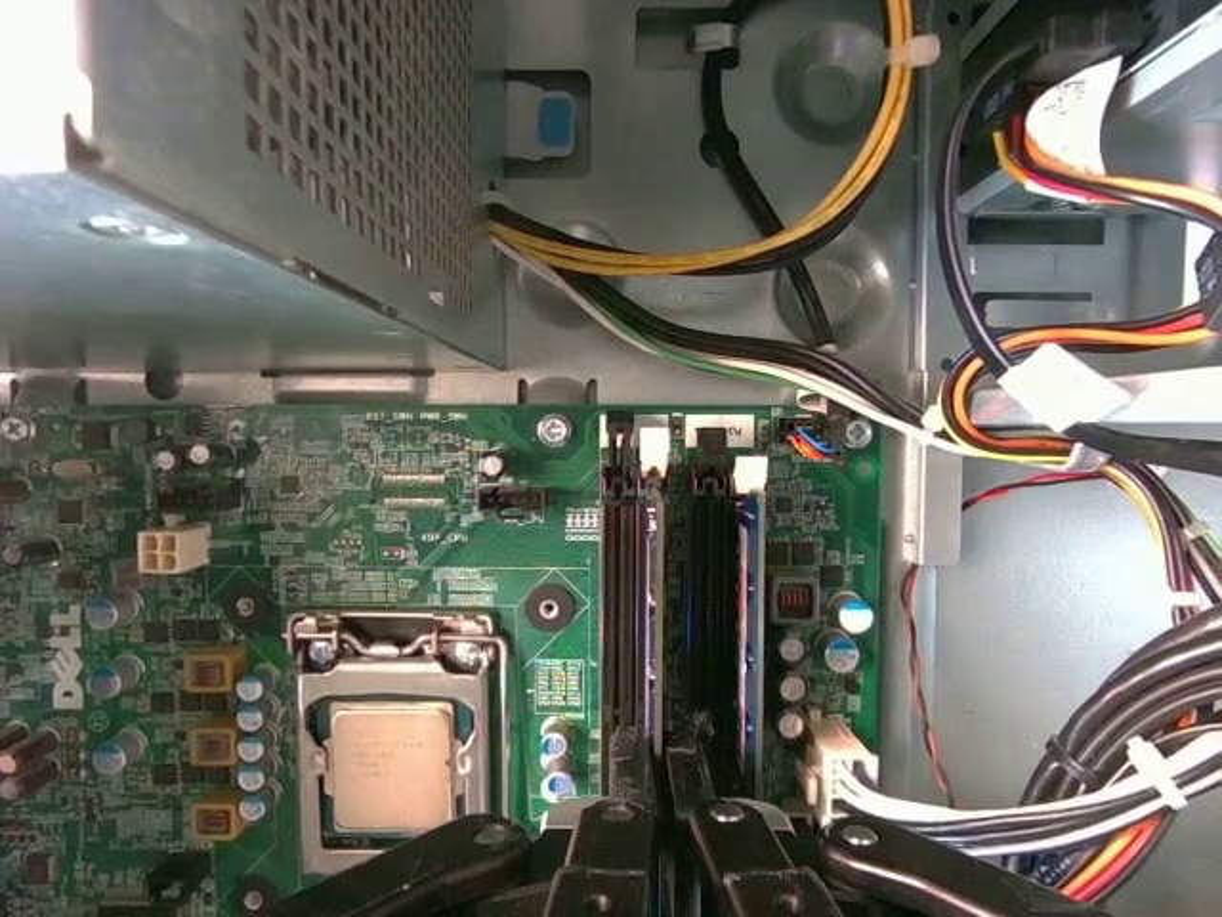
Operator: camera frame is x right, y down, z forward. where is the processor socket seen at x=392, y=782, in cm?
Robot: -5.2, 7.6, 18.2
